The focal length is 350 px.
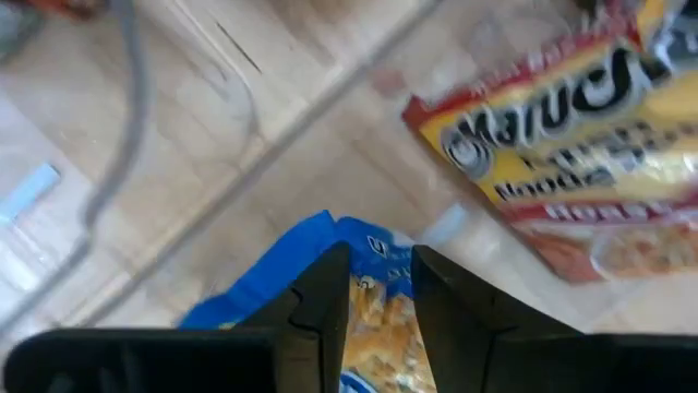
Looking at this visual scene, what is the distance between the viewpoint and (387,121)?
16.6 cm

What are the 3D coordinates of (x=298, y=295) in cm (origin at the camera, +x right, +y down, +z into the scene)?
(-1.0, 1.9, 7.1)

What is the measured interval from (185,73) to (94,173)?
2.70 inches

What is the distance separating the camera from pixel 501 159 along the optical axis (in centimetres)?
11.6

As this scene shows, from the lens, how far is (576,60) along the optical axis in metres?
0.091

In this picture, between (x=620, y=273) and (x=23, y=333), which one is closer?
(x=620, y=273)

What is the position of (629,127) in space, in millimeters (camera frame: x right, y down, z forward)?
(69, -17, 86)

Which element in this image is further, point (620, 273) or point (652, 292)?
point (652, 292)

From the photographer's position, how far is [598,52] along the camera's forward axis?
86mm

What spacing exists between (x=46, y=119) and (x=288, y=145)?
0.394 ft

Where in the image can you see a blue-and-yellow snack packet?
[360, 277]

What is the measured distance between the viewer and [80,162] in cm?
17.4

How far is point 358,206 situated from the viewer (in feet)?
0.565

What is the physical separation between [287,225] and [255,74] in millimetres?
73

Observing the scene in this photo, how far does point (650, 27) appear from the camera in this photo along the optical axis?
0.077 m

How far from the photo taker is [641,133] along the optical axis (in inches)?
3.39

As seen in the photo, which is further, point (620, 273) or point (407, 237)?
point (407, 237)

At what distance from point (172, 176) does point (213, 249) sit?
0.135ft
